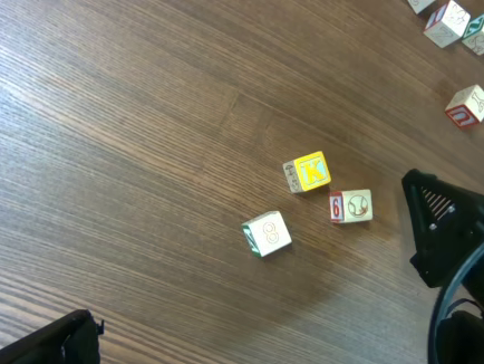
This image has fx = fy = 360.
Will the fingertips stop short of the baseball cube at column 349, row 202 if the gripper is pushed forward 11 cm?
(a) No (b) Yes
(b) Yes
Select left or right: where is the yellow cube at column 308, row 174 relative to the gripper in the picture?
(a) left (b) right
(b) right
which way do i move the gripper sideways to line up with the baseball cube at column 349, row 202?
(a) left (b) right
(b) right
